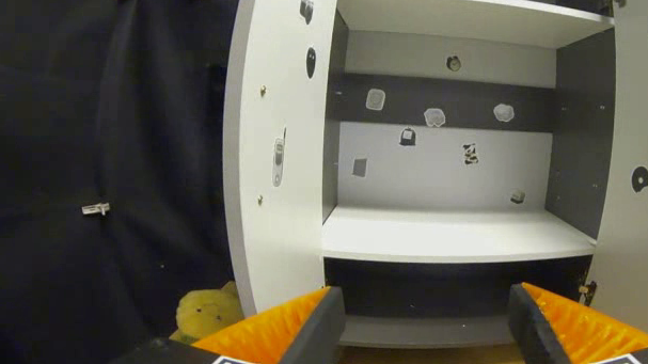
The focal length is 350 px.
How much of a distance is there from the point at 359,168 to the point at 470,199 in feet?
0.837

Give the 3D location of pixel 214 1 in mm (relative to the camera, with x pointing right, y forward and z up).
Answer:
(-317, 735, 491)

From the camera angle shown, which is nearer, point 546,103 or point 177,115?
point 546,103

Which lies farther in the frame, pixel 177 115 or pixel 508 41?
pixel 177 115

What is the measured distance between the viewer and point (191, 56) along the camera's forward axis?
0.769m

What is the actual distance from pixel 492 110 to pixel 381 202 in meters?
0.332

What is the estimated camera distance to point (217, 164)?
81.8 centimetres

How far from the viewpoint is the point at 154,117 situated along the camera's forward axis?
0.817 meters

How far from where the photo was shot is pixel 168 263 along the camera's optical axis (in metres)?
0.911

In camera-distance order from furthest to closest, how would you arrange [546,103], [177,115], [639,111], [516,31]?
1. [177,115]
2. [546,103]
3. [516,31]
4. [639,111]

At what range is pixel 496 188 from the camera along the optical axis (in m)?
0.683

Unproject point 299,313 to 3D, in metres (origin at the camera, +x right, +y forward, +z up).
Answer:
(-0.014, 0.137, -0.063)

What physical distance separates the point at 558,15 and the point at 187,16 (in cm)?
84.8

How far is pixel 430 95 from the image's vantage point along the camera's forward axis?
26.05 inches

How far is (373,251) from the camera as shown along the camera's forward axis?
0.496 meters

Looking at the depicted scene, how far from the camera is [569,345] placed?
7.9cm

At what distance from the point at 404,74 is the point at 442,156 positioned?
21.5cm

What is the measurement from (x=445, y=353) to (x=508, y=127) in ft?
1.810

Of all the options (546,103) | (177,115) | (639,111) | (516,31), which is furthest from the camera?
(177,115)

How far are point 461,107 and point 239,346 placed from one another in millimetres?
681

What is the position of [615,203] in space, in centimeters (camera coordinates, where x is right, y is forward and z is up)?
(44.1, 38.9, -5.9)

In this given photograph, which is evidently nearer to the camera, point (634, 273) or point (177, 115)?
point (634, 273)

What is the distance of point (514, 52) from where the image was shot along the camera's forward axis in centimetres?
61.2
